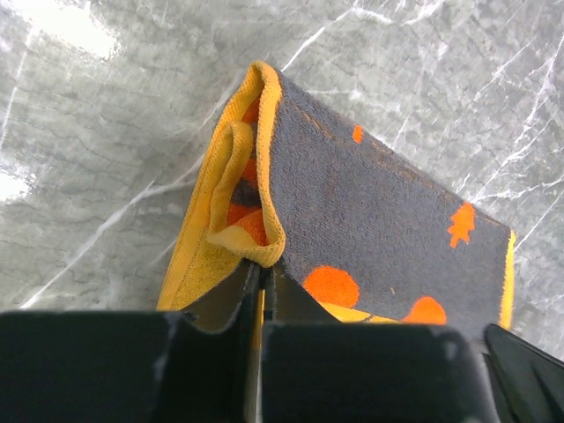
[request] I'd like the distance from the camera to the spot at pixel (44, 133). (Unit: cm) Leave out the unit.
[reply] 13.9
[request] I'd like the distance from the camera to the spot at pixel (284, 181). (Unit: cm) Leave out the unit.
[reply] 15.6
[request] I'd like the distance from the camera to the spot at pixel (130, 274). (Unit: cm) Leave out the unit.
[reply] 17.2
[request] I'd like the distance from the camera to the spot at pixel (54, 94). (Unit: cm) Leave out the unit.
[reply] 13.6
[request] I'd like the distance from the camera to the spot at pixel (335, 335). (Unit: cm) Leave out the unit.
[reply] 3.3
[request] I'd like the distance from the camera to the spot at pixel (302, 87). (Unit: cm) Leave out the unit.
[reply] 18.6
[request] How far away does the spot at pixel (112, 196) sit from the point where this was shot? (Unit: cm) Leave out the unit.
[reply] 15.8
[request] Q: distance between the spot at pixel (54, 94) and the spot at pixel (335, 335)? (Unit: cm) Leave out the unit.
[reply] 15.3
